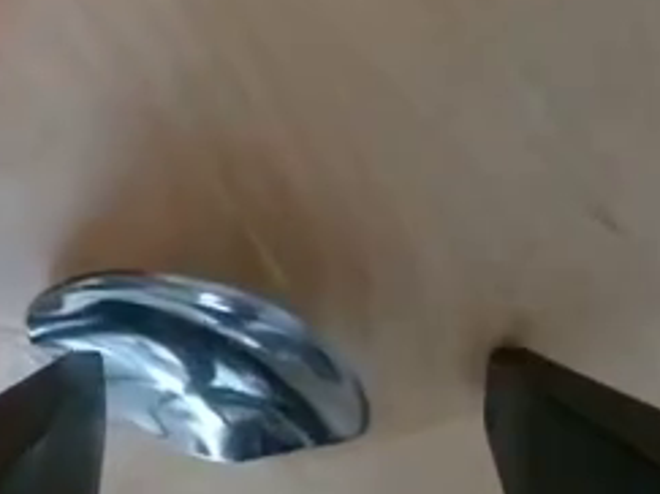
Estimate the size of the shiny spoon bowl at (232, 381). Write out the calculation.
True size ≈ 4.7 cm
Opposite edges: (28, 310), (368, 423)
Size in pixels = √((368 - 28)² + (423 - 310)²) = 358 px
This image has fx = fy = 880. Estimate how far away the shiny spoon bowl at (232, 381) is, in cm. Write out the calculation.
Distance = focal length · true size / size in pixels = 880 · 4.7 / 358 = 11.6 cm
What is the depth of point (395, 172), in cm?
9.4
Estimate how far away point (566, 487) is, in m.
0.09
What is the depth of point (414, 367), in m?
0.11
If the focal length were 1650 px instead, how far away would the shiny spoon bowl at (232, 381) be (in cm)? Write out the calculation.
Distance = focal length · true size / size in pixels = 1650 · 4.7 / 358 = 21.7 cm
